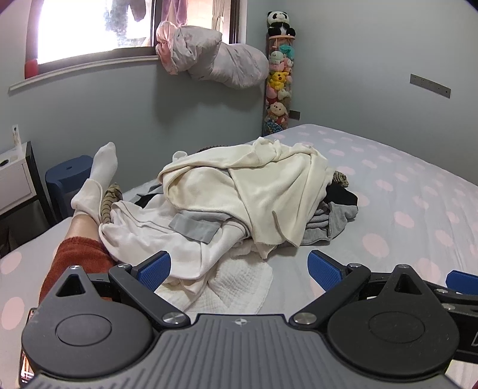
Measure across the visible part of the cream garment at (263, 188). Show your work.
Real size ~ 27.3 cm
Edges: (200, 152), (311, 216)
Size in pixels = sqrt((311 - 200)**2 + (216 - 152)**2) = 128 px
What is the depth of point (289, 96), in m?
2.15
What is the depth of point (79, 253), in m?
0.26
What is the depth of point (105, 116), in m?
1.04
